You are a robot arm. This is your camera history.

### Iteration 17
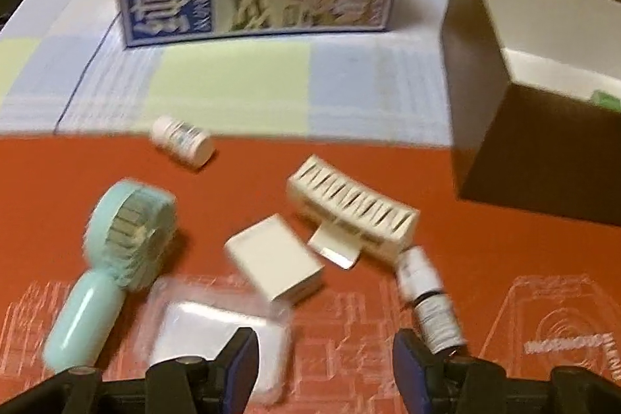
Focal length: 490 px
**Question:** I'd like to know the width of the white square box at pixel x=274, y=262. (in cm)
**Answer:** roughly 5.7 centimeters


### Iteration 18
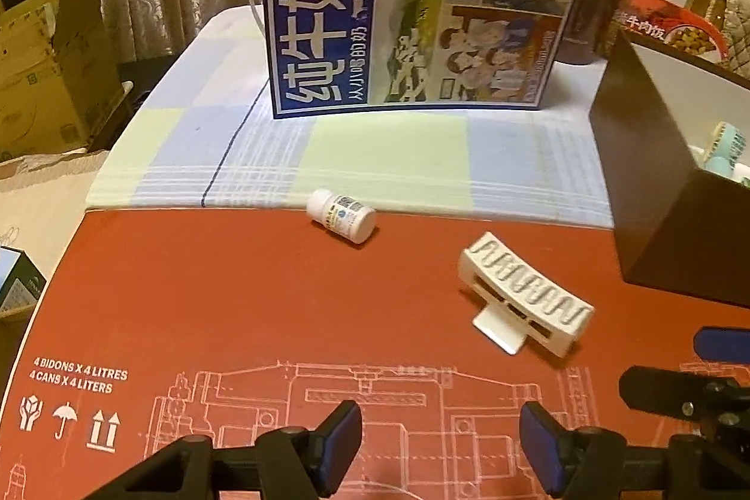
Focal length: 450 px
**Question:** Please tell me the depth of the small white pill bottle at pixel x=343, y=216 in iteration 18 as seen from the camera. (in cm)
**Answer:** roughly 30.1 centimeters

